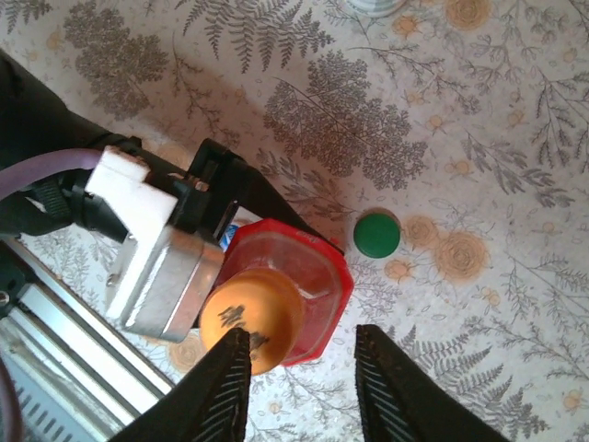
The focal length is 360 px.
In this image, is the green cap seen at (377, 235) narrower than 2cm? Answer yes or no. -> No
